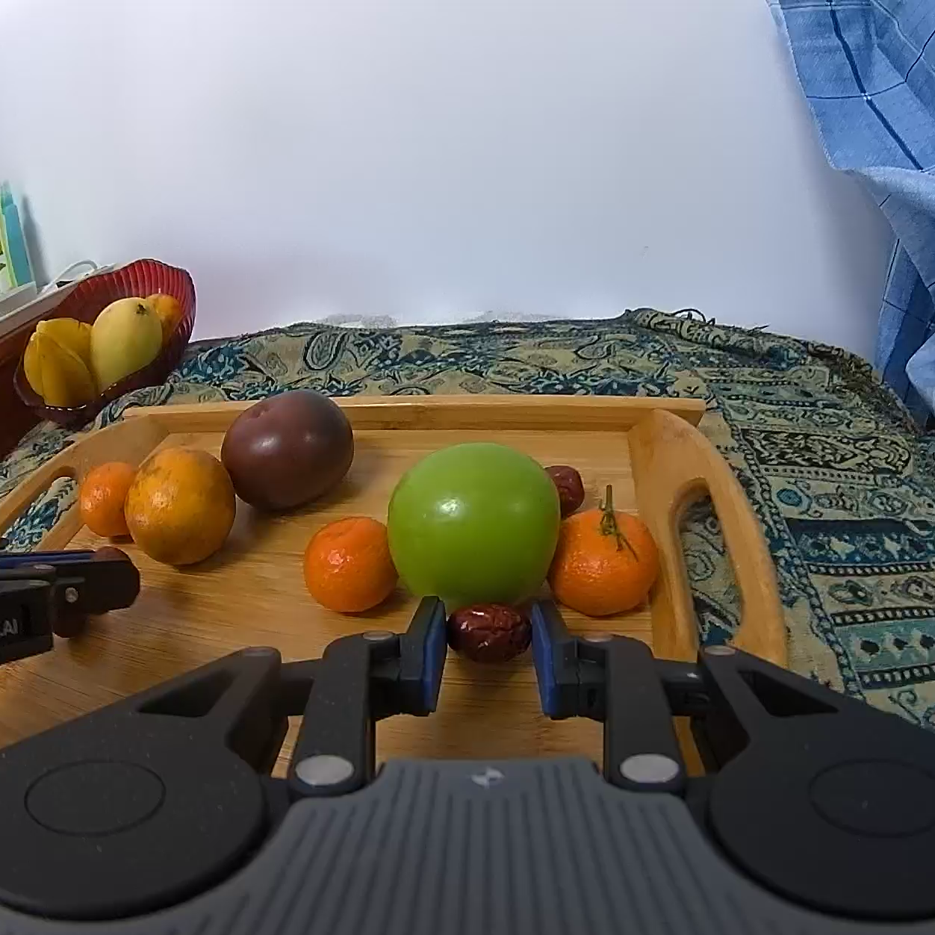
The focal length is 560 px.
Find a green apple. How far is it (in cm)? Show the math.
Location: (473, 514)
Edges: (388, 533), (559, 516)
Size in the image = √((559 - 388)² + (533 - 516)²) = 172 px
Physical size ≈ 5.6 cm
Depth = focal length × physical size / size in the image = 560 × 5.6 / 172 = 18.2 cm
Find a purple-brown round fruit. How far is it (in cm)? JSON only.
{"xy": [485, 632], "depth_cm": 13.1}
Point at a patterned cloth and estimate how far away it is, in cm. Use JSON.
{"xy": [916, 608], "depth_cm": 18.3}
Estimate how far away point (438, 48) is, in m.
0.458
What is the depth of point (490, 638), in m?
0.130
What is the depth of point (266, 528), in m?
0.244
